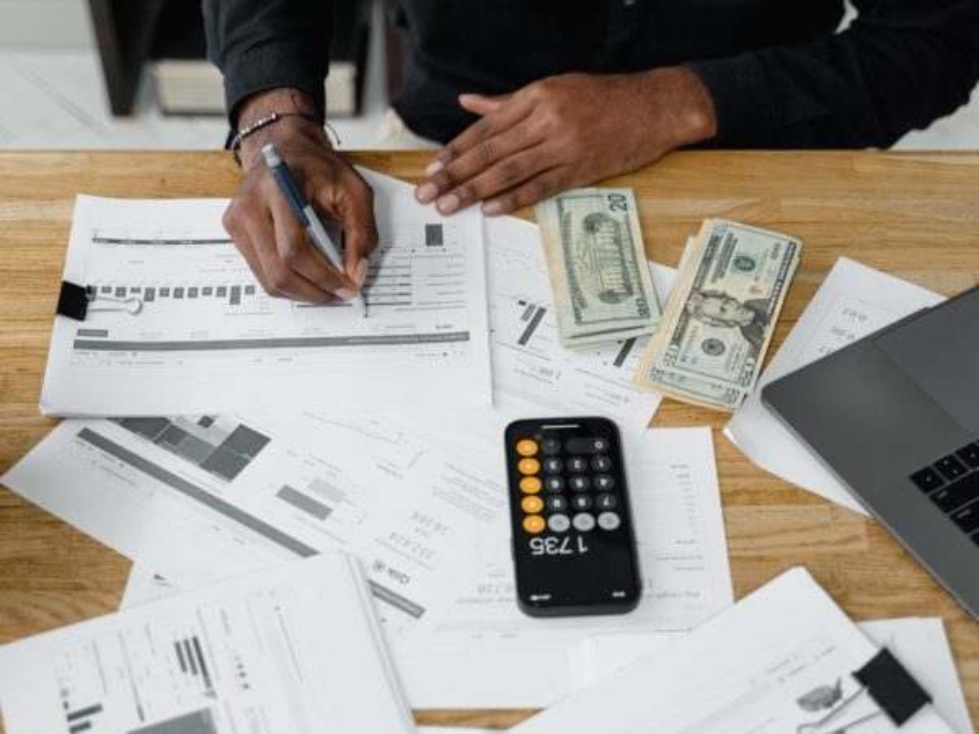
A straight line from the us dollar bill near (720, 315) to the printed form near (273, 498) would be 31 centimetres long.
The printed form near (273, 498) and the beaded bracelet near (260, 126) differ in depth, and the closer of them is the printed form.
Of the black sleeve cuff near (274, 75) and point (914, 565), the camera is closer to point (914, 565).
